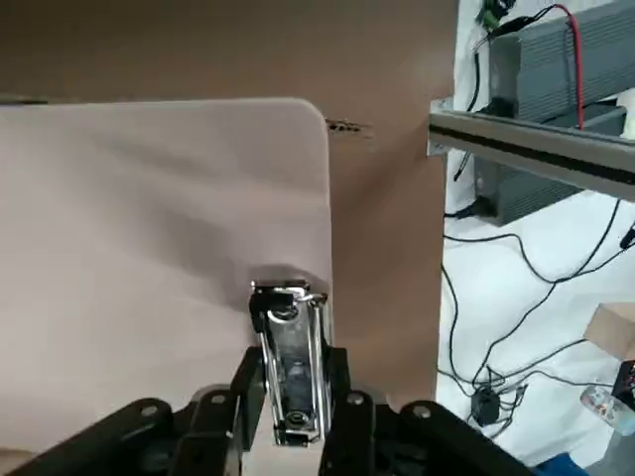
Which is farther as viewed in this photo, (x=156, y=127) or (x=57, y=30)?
(x=57, y=30)

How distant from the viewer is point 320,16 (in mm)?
430

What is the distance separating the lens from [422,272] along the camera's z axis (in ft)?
2.110

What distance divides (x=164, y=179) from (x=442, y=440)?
13.2 cm

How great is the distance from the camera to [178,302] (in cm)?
16.3

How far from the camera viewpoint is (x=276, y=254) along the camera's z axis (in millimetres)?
152

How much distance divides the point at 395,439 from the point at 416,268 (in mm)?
553

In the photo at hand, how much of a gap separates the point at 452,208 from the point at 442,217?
23 mm

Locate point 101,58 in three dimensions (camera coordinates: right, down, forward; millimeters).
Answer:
(-213, -182, 374)

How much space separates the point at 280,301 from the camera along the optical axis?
14.7 cm

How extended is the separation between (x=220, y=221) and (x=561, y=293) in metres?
0.871

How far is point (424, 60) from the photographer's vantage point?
1.625 ft

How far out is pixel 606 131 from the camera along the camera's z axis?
0.587m

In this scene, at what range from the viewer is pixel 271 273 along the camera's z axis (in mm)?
154

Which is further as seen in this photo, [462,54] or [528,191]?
[528,191]

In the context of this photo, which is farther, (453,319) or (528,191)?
(453,319)

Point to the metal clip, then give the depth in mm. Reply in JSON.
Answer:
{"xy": [289, 338], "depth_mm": 151}

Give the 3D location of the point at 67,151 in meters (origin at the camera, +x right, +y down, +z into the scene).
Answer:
(-0.101, -0.037, 0.154)
